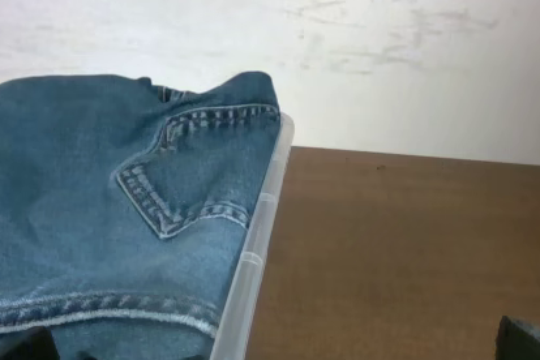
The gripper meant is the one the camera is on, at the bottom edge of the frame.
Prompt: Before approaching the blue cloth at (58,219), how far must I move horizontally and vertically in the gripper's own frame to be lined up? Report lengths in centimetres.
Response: In gripper coordinates, pointing the fingers straight at the blue cloth at (58,219) calls for a shift of 10.4 cm left and 3.1 cm down.

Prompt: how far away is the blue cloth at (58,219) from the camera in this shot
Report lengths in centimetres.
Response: The blue cloth at (58,219) sits about 21.8 cm away.

